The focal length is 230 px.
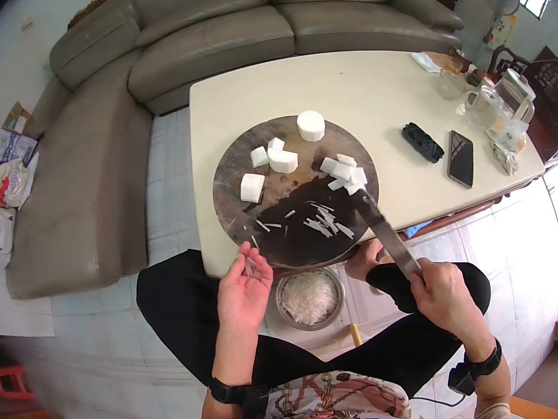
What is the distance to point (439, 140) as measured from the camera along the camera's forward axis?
48.0 centimetres

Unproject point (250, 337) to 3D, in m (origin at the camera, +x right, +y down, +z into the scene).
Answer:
(-0.041, 0.175, 0.286)

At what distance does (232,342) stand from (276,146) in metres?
0.34

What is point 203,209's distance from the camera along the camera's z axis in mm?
469

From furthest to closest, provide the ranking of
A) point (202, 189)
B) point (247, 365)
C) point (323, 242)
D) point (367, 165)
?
1. point (202, 189)
2. point (367, 165)
3. point (323, 242)
4. point (247, 365)

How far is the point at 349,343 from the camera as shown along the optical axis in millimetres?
746

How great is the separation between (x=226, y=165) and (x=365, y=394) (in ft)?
1.64

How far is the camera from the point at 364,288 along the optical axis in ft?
2.71

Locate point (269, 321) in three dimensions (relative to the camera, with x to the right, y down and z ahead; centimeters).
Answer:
(-3.7, 41.3, 79.1)

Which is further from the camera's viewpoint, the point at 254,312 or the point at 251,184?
the point at 251,184

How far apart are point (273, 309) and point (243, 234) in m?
0.49

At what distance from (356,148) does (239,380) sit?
459 mm

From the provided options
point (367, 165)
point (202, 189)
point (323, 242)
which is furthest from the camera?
point (202, 189)

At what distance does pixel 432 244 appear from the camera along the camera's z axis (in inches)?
33.50

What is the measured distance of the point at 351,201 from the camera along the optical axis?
40.0 centimetres

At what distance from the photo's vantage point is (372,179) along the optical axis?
1.347 ft

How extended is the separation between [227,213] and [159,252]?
691 millimetres

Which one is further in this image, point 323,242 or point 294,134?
point 294,134

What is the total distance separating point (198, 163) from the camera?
513mm

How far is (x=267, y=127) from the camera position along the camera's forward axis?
1.567ft

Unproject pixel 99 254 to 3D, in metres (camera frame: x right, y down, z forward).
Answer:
(-0.581, 0.130, 0.579)

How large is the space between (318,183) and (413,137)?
10.69 inches
